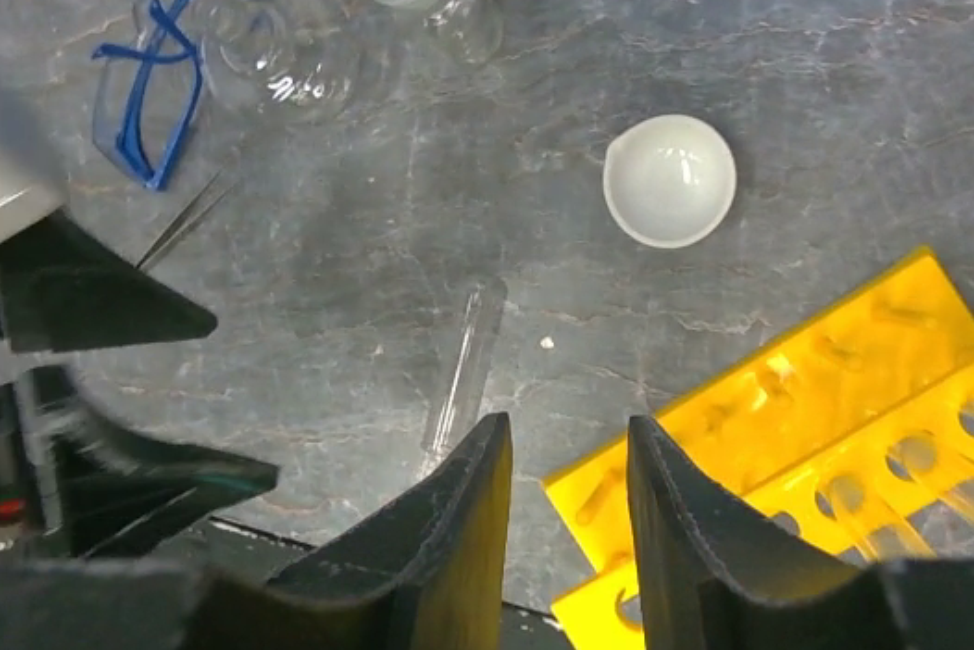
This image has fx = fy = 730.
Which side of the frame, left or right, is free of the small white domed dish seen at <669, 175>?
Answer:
Left
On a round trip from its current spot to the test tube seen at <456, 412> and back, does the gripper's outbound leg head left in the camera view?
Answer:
Yes
